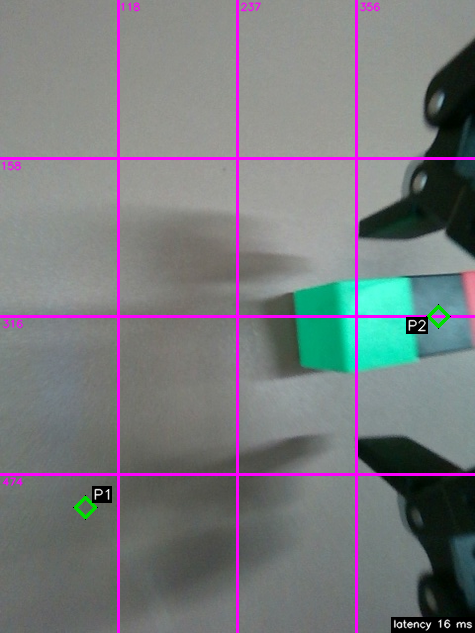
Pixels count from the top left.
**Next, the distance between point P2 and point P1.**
Best guess: 152 mm.

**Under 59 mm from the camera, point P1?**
No

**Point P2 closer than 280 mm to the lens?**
Yes

